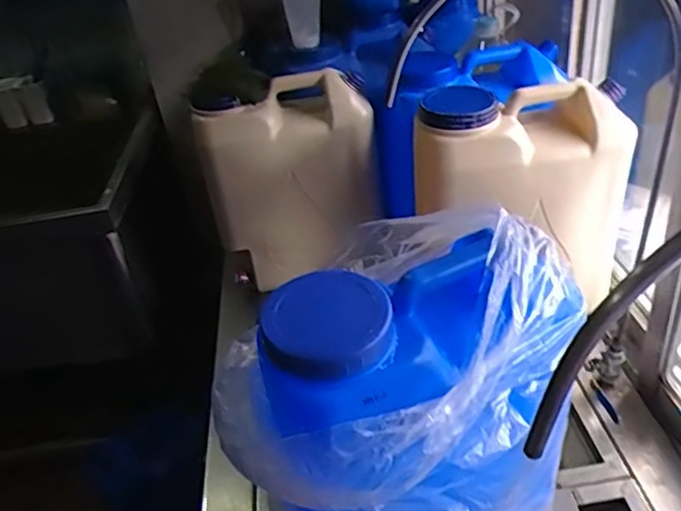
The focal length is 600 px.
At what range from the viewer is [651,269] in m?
0.245

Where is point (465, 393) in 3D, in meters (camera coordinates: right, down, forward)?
(0.109, 0.120, 0.531)

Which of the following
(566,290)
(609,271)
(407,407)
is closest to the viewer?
(407,407)

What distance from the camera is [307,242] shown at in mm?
1219

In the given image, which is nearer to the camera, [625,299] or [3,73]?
[625,299]

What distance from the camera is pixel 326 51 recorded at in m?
1.226

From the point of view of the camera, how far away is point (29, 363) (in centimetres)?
145.0

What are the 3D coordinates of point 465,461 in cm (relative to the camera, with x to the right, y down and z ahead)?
(10.7, 17.7, 52.7)

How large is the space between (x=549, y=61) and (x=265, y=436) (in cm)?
88.1

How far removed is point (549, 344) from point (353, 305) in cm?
19.6

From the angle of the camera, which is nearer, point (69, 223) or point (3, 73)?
point (69, 223)

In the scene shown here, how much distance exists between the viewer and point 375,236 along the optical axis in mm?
719

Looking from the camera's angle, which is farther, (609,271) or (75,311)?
(75,311)

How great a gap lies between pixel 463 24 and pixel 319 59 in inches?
15.15

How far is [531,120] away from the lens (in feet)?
3.225

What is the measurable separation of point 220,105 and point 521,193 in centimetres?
53.7

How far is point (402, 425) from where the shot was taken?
531 millimetres

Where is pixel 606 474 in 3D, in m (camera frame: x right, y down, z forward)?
(0.374, 0.308, 0.864)

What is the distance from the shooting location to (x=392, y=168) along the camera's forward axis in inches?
45.07

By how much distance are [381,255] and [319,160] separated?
0.426 meters

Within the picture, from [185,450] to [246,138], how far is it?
0.734m

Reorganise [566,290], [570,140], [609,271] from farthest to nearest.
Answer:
[609,271]
[570,140]
[566,290]

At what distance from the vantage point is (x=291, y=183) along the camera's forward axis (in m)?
1.119
